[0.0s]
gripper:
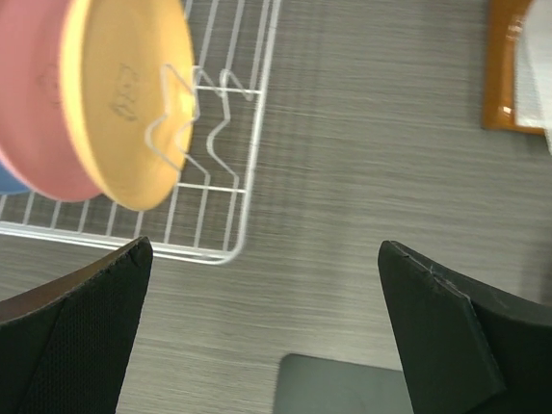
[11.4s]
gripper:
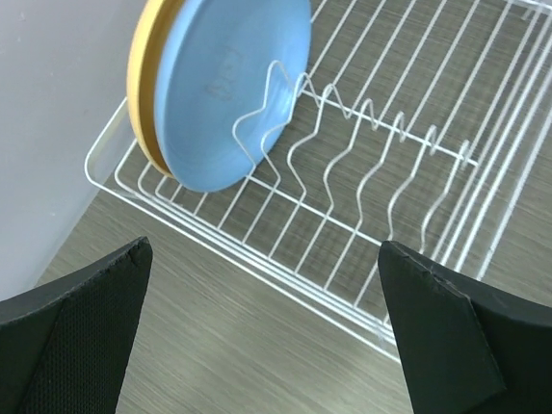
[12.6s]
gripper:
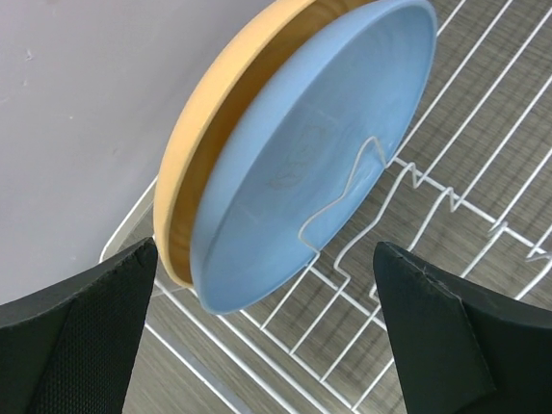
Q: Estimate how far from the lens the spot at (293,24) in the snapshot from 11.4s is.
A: Roughly 13 inches from the viewpoint.
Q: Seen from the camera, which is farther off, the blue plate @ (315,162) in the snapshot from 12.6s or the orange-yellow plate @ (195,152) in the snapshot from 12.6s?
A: The blue plate is further.
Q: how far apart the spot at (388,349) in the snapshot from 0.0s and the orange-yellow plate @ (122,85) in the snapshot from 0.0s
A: approx 13 inches
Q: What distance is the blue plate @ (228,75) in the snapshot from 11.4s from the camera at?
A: That's 12 inches.
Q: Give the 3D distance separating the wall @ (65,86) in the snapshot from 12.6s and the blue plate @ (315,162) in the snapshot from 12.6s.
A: I get 7 inches.
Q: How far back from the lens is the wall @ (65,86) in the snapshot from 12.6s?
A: Its depth is about 9 inches.
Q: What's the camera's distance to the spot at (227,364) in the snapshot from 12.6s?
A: Its depth is about 13 inches.
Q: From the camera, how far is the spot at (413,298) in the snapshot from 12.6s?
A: Depth: 4 inches.
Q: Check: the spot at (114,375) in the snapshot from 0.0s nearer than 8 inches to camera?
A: yes
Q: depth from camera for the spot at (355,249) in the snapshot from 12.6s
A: Depth: 12 inches.
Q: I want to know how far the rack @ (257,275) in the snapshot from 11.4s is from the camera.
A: It's about 15 inches away.
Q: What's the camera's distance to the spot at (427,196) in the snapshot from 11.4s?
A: I'd estimate 15 inches.
